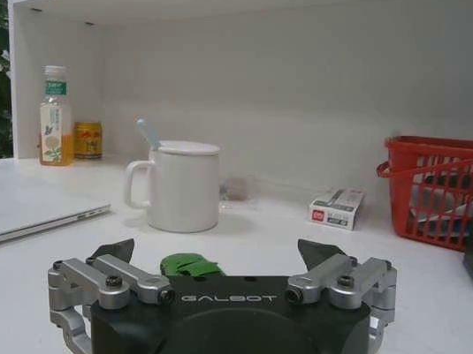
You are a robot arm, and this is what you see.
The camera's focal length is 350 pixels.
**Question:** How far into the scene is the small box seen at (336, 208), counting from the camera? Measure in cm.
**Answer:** 45.2 cm

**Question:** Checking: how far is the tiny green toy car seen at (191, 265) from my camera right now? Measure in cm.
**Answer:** 27.8 cm

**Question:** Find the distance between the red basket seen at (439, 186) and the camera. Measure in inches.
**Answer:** 15.1 in

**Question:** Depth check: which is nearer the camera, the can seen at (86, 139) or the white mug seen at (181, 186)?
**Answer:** The white mug

